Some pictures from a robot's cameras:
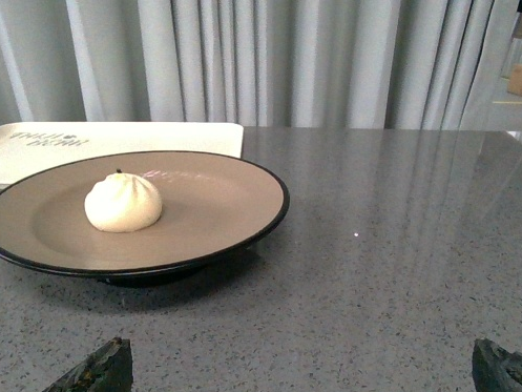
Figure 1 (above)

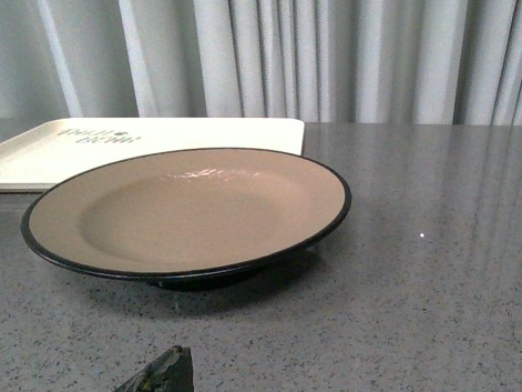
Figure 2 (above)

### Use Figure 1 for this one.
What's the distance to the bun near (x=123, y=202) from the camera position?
The camera is 30.9 centimeters from the bun near (x=123, y=202).

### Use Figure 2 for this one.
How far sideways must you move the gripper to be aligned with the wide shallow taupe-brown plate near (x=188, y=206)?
About 12.6 centimeters to the left, I think.

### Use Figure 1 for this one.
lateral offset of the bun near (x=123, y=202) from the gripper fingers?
Just about 11.0 centimeters to the left.

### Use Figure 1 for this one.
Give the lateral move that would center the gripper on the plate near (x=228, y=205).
My estimate is 3.6 centimeters to the left.

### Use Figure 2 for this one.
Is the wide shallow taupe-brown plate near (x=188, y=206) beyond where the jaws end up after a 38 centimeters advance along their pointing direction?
no

